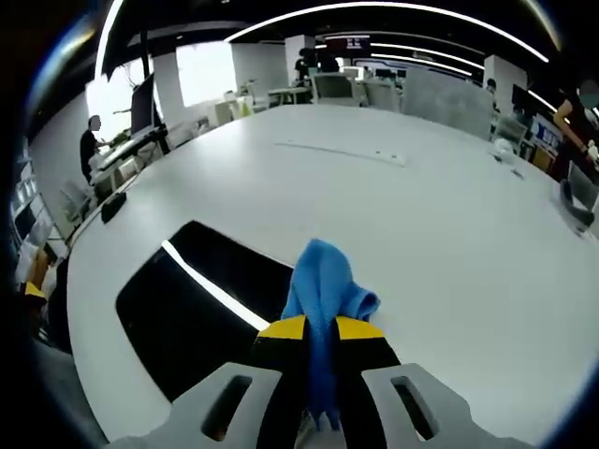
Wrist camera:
The depth offset of the point at (349, 108) relative to the point at (318, 181) is 50.6 cm.
The depth offset of the point at (403, 246) relative to the point at (424, 357) is 7.6 cm.
The depth offset of the point at (406, 119) relative to the point at (201, 182) is 33.1 cm.
The point at (418, 122) lies at roughly 61.4 cm from the camera.
